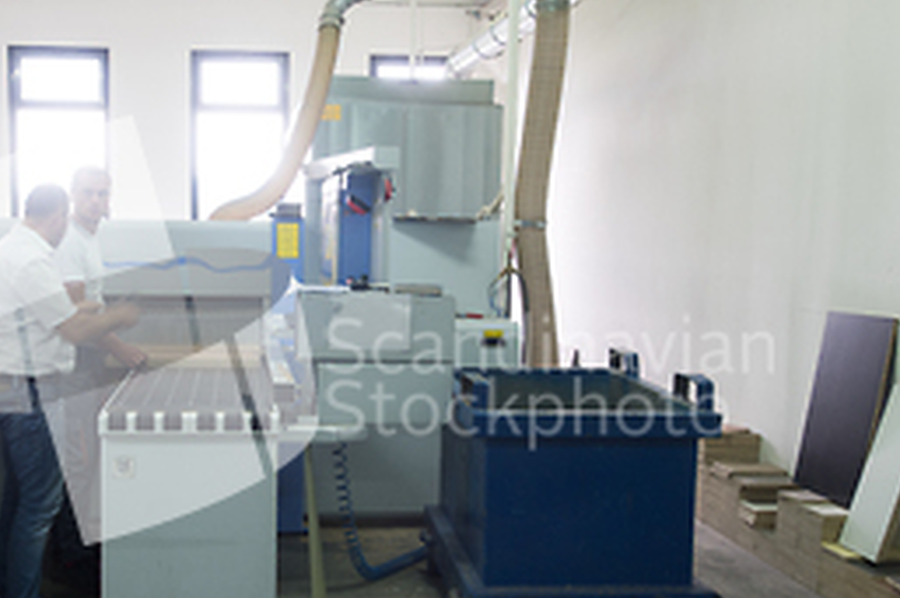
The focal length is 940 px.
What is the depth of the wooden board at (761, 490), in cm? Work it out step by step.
Endpoints: (737, 490), (796, 486)
True span ≈ 23.4 cm
Apparent span = √((796 - 737)² + (490 - 486)²) = 59 px
Distance = focal length · true span / apparent span = 940 · 23.4 / 59 = 372.8 cm
